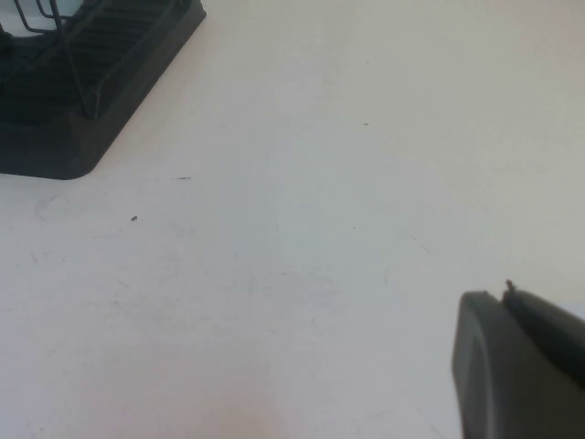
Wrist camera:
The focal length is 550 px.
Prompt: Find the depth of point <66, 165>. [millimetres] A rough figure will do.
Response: 361mm.

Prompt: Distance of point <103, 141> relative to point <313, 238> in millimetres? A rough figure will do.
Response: 173mm.

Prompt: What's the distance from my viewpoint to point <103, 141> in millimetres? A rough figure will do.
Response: 390mm.

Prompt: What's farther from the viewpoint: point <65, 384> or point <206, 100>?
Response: Point <206, 100>.

